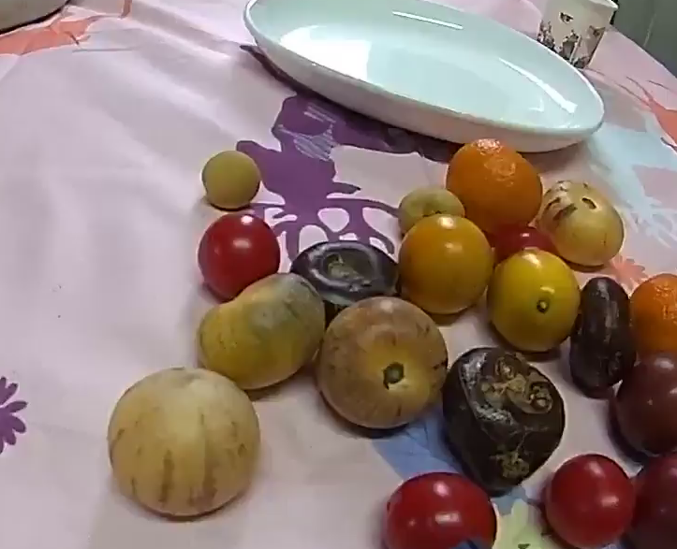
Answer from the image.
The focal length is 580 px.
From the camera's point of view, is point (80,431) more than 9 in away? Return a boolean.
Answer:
false
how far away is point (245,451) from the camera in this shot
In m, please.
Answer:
0.143 m
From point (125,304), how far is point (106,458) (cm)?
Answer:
6.4 cm
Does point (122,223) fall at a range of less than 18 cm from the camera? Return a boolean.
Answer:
false
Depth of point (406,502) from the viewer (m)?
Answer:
0.145 m
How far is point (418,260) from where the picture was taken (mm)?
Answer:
215 mm
